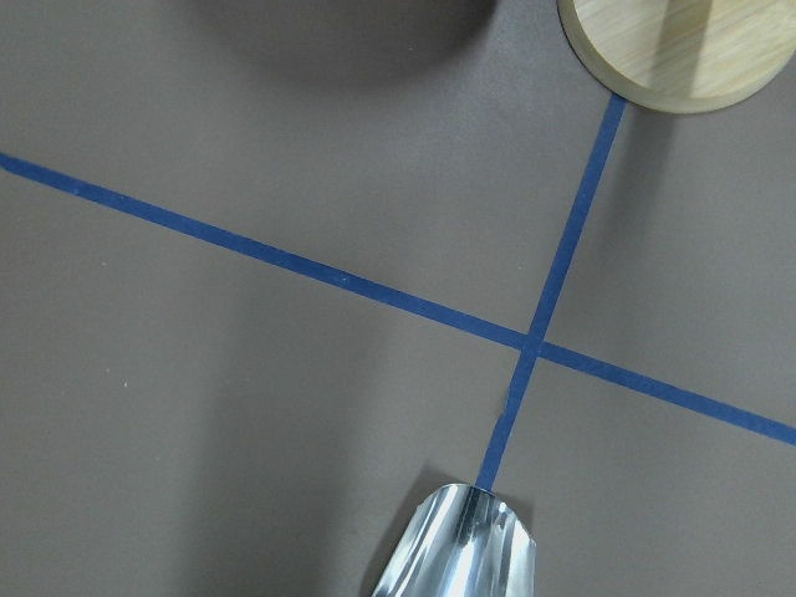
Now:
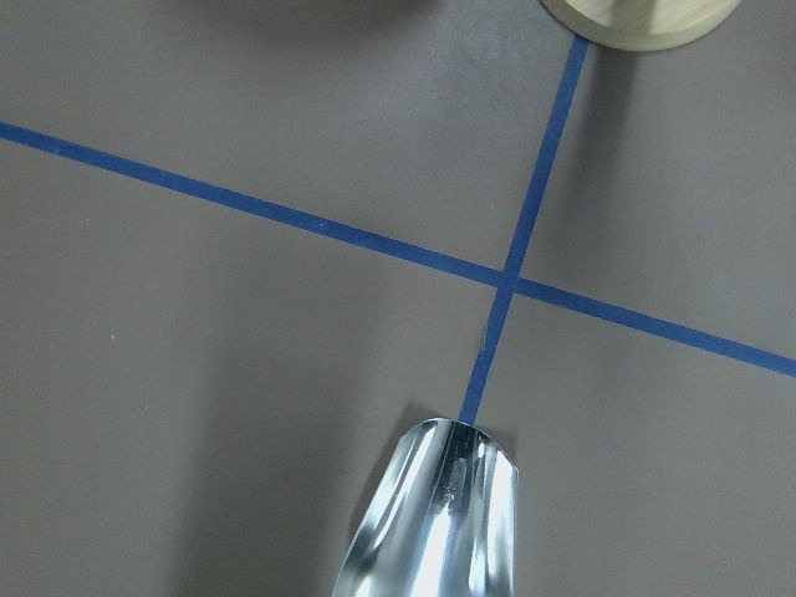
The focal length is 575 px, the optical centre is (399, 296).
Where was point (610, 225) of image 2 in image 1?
[639, 292]
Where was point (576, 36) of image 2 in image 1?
[614, 95]
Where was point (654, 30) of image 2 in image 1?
[695, 94]
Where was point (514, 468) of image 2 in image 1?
[530, 539]
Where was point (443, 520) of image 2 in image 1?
[456, 593]
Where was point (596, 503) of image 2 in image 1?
[612, 576]
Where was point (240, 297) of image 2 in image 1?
[257, 349]
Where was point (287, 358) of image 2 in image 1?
[303, 414]
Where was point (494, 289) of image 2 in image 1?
[517, 352]
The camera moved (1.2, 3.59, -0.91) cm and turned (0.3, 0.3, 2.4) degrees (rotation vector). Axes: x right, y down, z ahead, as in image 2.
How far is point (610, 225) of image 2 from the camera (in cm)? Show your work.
Same point in image 1: (639, 292)
Lens distortion: small
With the camera's turn undone = (639, 292) rotated by (-0.3, -0.3, -2.4) degrees = (635, 285)
Shift in y = 285 − 225 = 60 px
Pixels from centre = 285 − 296 = -11 px
Depth = (focal length × move down − pixels from centre × move ahead) / shift = (575 × 3.59 − (-11) × (-0.91)) / 60 = (2064.25 − 10.01) / 60 = 2054.24 / 60 = 34.2 cm
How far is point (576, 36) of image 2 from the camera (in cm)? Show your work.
Same point in image 1: (614, 95)
Lens distortion: small
With the camera's turn undone = (614, 95) rotated by (-0.3, -0.3, -2.4) degrees = (602, 90)
Shift in y = 90 − 36 = 54 px
Pixels from centre = 90 − 296 = -206 px
Depth = (focal length × move down − pixels from centre × move ahead) / shift = (575 × 3.59 − (-206) × (-0.91)) / 54 = (2064.25 − 187.46) / 54 = 1876.79 / 54 = 34.8 cm
